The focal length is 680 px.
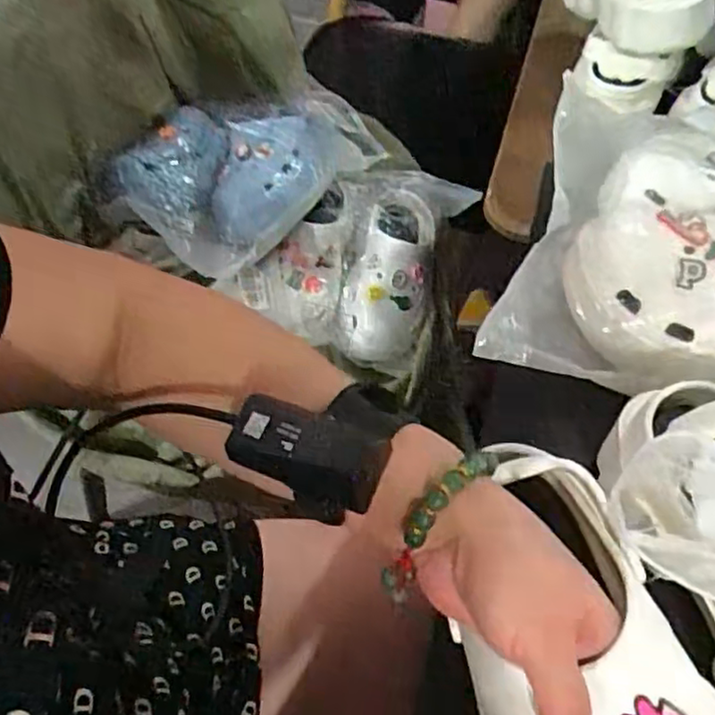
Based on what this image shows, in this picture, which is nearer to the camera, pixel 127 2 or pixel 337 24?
pixel 127 2

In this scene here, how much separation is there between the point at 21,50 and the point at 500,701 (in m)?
0.755

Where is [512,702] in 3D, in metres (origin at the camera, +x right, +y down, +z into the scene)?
(0.071, 0.157, 0.308)

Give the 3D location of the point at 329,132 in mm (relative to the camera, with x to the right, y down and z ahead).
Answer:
(-36, -288, 867)

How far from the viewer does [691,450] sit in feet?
1.116

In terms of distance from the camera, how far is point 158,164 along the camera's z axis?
0.802 meters

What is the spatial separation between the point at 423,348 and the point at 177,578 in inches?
17.76

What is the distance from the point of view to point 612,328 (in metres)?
0.455

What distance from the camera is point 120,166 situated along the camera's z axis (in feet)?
2.564

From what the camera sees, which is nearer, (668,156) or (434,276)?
(668,156)

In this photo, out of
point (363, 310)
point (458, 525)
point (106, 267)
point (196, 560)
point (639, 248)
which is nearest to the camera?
point (458, 525)

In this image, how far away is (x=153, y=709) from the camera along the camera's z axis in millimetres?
434

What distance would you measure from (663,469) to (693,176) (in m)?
0.269

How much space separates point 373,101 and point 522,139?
0.675 meters

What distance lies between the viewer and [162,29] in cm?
83.7

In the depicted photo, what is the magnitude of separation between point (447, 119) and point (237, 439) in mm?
1197

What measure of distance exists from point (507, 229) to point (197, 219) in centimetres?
36.2

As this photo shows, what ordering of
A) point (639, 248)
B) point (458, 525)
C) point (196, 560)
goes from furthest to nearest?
point (196, 560) > point (639, 248) > point (458, 525)

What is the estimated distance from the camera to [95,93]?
2.580 feet

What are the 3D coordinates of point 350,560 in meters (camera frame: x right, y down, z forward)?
(-0.006, 0.175, 0.581)

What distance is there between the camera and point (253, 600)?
0.537 metres

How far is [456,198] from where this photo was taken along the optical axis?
0.939m
